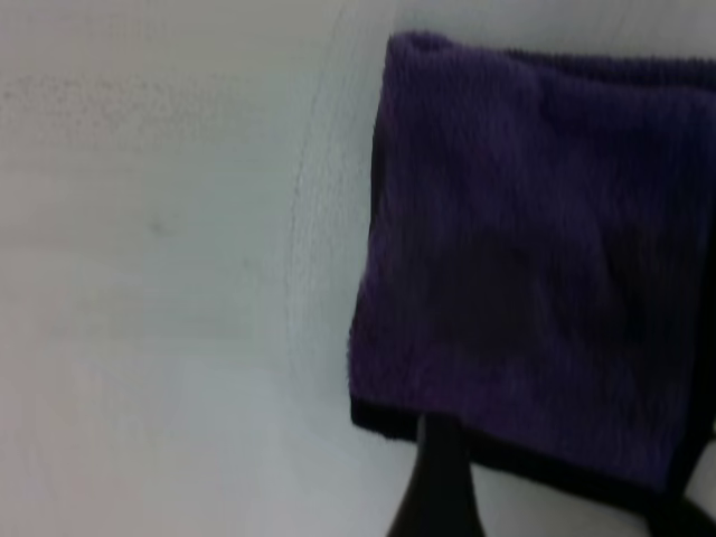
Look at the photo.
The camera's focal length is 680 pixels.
**What's the camera depth reading for pixel <232, 147> (m)?**
About 0.209 meters

**How far off is pixel <425, 157> from pixel <675, 150> (m)?**
About 0.068 meters

**Pixel <704, 125> is how far from the camera (m)?**
About 0.186 meters

**quick q: pixel <533, 148> under 0.08 meters from the cam? (Y/N)**
N

**What's the depth to pixel <284, 435> (m)?**
About 0.216 meters

**More than 0.29 meters between the camera and pixel <705, 125>? (Y/N)**
N

